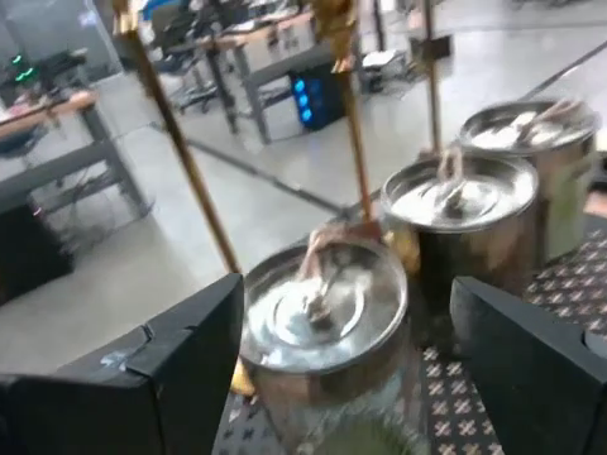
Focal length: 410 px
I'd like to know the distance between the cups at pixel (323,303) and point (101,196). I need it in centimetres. 323.0 cm
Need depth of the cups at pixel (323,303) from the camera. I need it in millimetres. 165 mm
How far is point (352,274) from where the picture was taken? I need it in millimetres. 179 mm
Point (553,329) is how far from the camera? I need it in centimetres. 7.2 cm
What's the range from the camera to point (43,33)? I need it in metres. 4.347 m
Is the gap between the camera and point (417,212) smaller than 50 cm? yes
